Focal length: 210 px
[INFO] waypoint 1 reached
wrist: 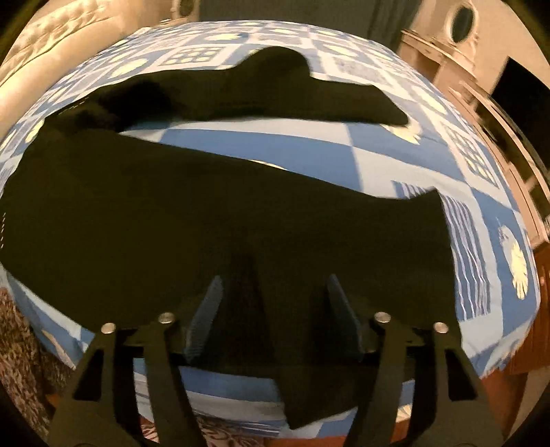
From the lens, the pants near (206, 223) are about 15.6 centimeters away.
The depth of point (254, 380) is 10.9 centimeters.
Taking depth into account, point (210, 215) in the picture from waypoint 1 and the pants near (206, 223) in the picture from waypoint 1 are 0.8 centimeters apart.
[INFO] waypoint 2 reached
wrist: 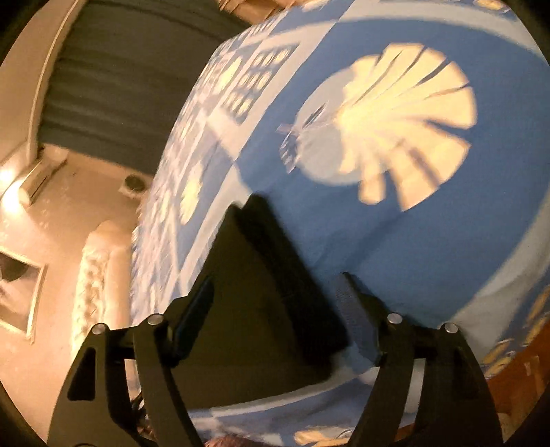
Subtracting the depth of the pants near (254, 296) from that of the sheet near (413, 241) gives -6.5 centimeters.
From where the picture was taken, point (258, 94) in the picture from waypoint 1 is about 24.1 centimeters away.
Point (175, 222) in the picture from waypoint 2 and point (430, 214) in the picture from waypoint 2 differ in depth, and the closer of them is point (430, 214) in the picture from waypoint 2.
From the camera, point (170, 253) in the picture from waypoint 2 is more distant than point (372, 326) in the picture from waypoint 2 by 32.5 centimeters.
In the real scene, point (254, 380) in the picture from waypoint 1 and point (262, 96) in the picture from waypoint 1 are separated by 29.7 centimeters, point to point.
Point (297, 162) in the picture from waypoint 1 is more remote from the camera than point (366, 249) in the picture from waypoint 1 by 5.7 centimeters.
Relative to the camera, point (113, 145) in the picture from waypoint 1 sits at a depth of 19.2 centimeters.
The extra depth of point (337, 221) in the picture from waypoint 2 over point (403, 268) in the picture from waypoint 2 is 3.1 centimeters.
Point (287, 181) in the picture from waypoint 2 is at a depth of 14.3 centimeters.
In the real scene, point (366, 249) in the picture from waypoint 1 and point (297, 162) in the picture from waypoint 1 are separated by 11.0 centimeters, point to point.
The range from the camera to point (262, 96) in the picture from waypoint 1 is 24.1 centimeters.
